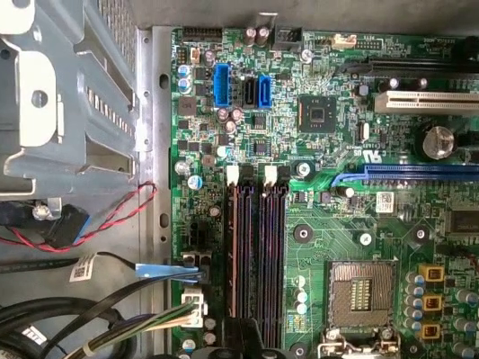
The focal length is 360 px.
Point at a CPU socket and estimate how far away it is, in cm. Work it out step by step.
Position in the image: (359, 291)
Edges: (328, 294), (392, 294)
Apparent span = 392 - 328 = 64 px
True span ≈ 4.1 cm
Distance from the camera = focal length × true span / apparent span = 360 × 4.1 / 64 = 23.1 cm
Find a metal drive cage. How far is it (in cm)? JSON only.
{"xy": [35, 108], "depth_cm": 6.5}
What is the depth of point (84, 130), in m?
0.103
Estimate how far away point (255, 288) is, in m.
0.213
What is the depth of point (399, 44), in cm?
20.9
